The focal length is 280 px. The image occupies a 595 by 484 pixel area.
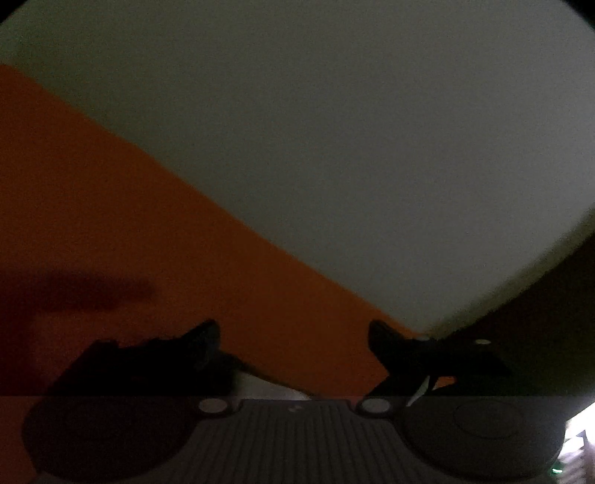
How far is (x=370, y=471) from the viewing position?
0.041 meters

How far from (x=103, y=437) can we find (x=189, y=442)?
0.021m

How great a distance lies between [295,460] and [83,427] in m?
0.050

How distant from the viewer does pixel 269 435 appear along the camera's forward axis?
0.167 feet

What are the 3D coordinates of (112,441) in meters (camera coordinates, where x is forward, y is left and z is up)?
(0.041, 0.040, -0.038)

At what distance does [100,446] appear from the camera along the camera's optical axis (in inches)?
1.52

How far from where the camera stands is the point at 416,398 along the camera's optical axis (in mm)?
61

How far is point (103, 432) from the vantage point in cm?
4.3

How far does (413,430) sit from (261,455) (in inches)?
1.29

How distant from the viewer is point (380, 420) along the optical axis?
55mm

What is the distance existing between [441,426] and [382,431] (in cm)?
1.4

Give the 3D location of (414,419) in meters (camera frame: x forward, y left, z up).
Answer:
(0.053, -0.027, -0.035)

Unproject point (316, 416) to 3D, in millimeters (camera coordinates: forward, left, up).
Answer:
(57, -4, -34)

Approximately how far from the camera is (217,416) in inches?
2.24

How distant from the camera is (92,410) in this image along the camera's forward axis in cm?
4.9

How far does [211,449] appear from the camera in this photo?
0.046 metres

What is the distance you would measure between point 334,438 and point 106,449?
1.95 inches
